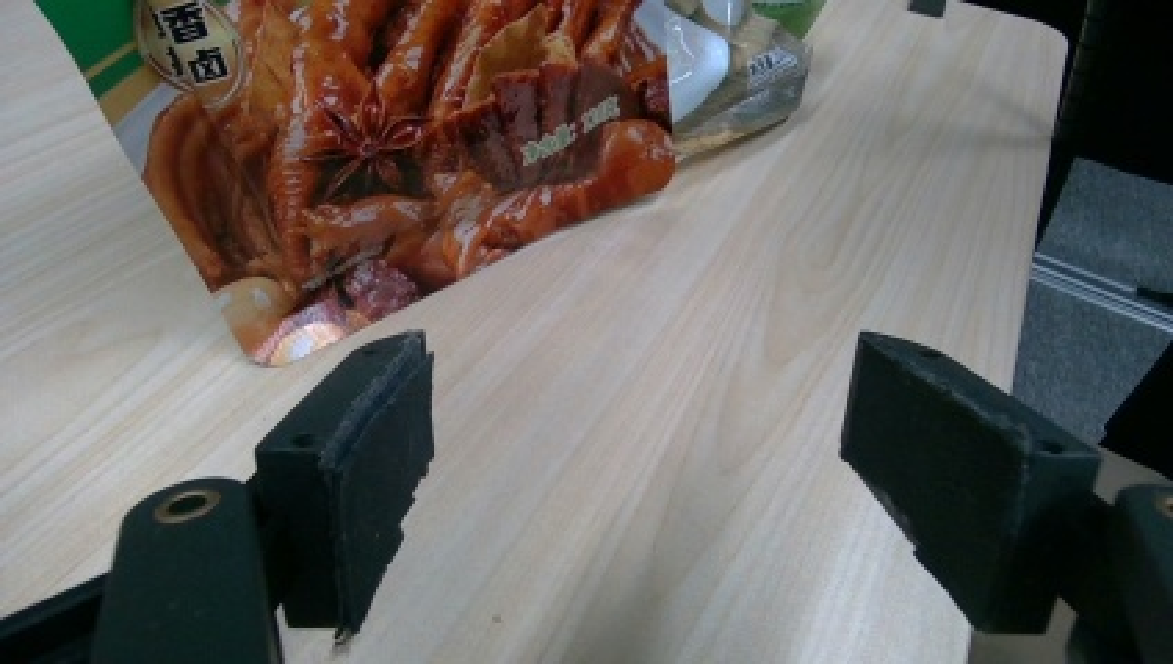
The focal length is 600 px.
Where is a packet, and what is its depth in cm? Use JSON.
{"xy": [369, 142], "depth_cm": 17.3}
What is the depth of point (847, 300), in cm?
21.3
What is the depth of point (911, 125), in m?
0.29
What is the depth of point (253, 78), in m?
0.15
